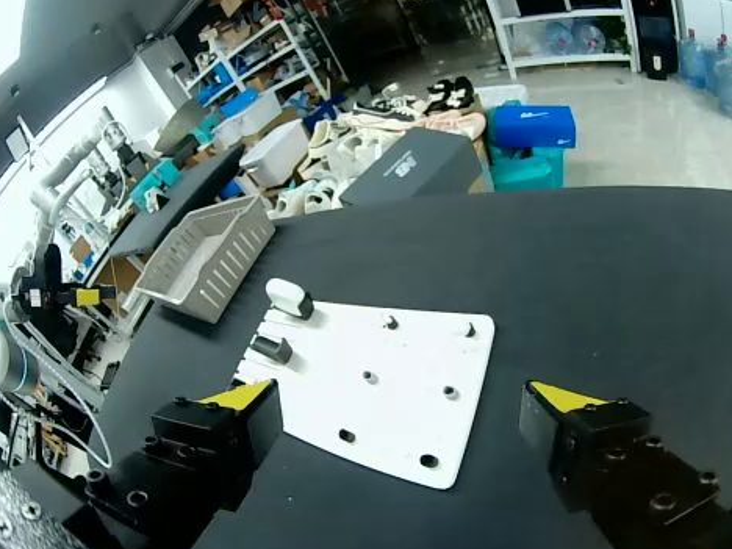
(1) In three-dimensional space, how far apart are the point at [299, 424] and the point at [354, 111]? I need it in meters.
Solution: about 1.165 m
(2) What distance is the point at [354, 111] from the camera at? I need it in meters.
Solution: about 1.170 m
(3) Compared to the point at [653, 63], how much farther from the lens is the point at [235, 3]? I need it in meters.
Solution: about 1.114 m
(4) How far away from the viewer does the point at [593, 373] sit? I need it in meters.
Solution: about 0.209 m
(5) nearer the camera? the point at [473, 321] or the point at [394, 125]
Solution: the point at [473, 321]
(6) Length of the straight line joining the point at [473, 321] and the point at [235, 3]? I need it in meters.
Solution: about 4.104 m
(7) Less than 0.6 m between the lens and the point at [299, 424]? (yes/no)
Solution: yes
